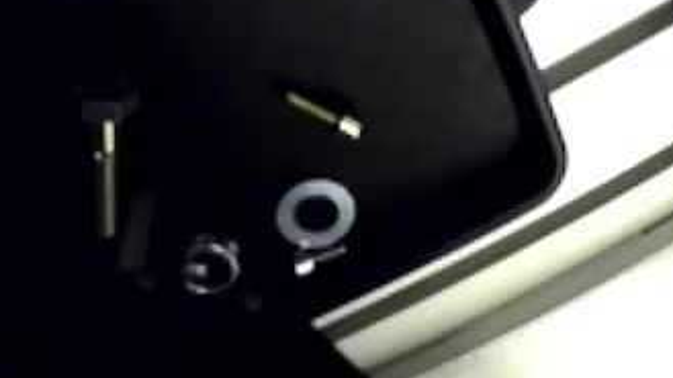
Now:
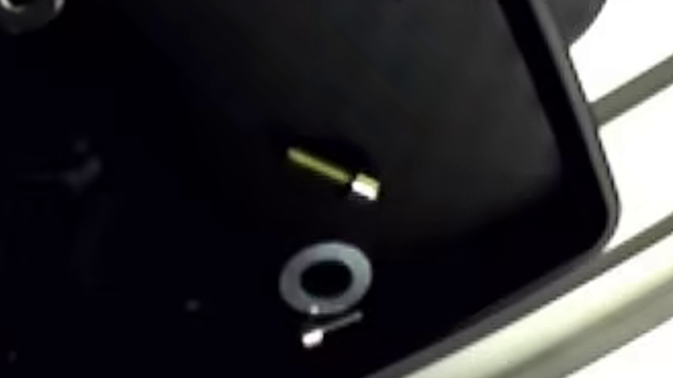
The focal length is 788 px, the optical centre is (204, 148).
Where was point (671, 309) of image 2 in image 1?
[621, 264]
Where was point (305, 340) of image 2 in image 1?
[298, 269]
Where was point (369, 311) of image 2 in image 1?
[351, 246]
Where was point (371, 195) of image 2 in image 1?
[354, 134]
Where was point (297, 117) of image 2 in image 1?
[295, 67]
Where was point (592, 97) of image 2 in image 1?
[541, 65]
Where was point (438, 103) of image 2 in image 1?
[411, 61]
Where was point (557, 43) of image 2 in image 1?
[507, 8]
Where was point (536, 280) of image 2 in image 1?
[496, 218]
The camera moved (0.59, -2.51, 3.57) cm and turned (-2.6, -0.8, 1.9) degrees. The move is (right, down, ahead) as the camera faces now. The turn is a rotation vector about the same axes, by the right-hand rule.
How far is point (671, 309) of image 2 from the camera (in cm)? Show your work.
Match in image 1: (621, 264)
Lens distortion: too large to triangulate
Depth ~ 20.6 cm
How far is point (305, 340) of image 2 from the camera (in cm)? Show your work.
Match in image 1: (298, 269)
Lens distortion: small
Without the rotation = (298, 269) rotated by (2.6, 0.8, -1.9) degrees = (312, 229)
Disparity in y = 229 - 340 = -111 px
Pixels from centre = 229 - 148 = 81 px
Depth = (focal length * move down - pixels from centre * move ahead) / disparity = (788 * (-2.51) - 81 * 3.57) / (-111) = (-1977.88 - 289.17) / (-111) = -2267.05 / (-111) = 20.4 cm
